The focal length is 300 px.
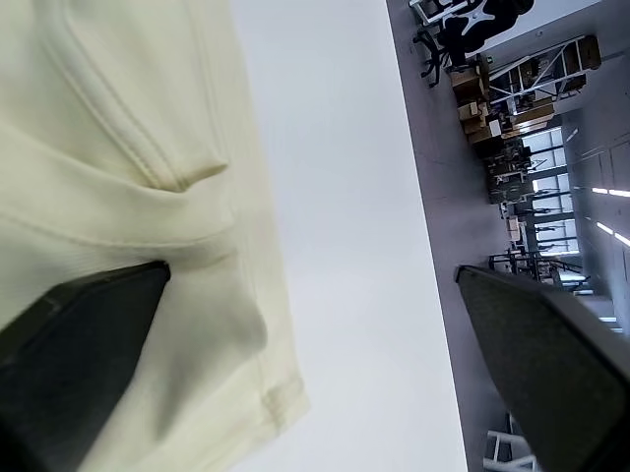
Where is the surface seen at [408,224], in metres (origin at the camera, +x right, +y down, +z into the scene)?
(0.090, -0.027, 0.288)

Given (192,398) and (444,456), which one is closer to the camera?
(192,398)

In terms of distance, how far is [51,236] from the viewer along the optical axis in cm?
7.3

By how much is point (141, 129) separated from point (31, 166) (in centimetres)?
3.1

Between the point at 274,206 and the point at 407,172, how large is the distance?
0.204m

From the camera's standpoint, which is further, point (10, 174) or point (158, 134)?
point (158, 134)

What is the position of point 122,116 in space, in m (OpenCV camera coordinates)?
(-0.057, -0.040, 0.088)

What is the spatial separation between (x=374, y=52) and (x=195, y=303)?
268 mm

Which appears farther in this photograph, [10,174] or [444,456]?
[444,456]

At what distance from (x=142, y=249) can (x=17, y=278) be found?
0.029 metres

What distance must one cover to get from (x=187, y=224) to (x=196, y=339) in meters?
0.039

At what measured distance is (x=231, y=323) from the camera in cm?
11.2

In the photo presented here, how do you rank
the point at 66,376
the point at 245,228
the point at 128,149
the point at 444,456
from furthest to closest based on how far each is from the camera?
the point at 444,456, the point at 245,228, the point at 128,149, the point at 66,376

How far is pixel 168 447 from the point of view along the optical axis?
9.0 cm

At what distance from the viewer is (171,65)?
4.08 inches

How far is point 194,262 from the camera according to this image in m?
0.104

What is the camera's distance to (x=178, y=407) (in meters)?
0.093

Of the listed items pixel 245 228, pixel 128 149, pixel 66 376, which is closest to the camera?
pixel 66 376

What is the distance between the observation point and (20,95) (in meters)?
0.071

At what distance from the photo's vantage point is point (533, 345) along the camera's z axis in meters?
0.065

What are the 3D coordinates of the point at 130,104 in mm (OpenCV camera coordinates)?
(-55, -45, 90)

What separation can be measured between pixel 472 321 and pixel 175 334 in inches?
3.60

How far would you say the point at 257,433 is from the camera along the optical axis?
0.387 feet
